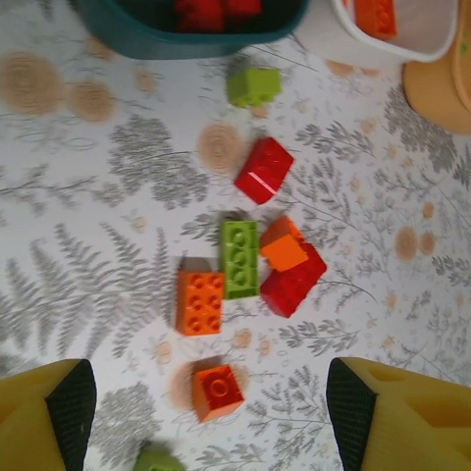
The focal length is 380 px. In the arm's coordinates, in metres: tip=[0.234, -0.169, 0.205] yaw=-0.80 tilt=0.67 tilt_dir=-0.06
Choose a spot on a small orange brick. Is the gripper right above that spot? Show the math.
Small orange brick: pixel (217, 392)
Where the gripper would land: (68, 283)
Error right in the picture: about 0.106 m
Error up in the picture: about -0.092 m
Picture right, in the arm's axes = (cos(yaw), sin(yaw)) = (cos(-0.80), sin(-0.80)) = (0.697, -0.717)
Picture up, in the arm's axes = (-sin(yaw), cos(yaw)) = (0.717, 0.697)
Move = error right * picture right + error up * picture up = 0.106 * (0.697, -0.717) + (-0.092) * (0.717, 0.697) = (0.008, -0.140) m
Target = tip + move = (0.234, -0.169) + (0.008, -0.140) = (0.242, -0.309) m
Distance to move = sqrt(0.008^2 + (-0.140)^2) = 0.140 m
Lined up (within 0.02 m)? 0.140 >= 0.02, so no
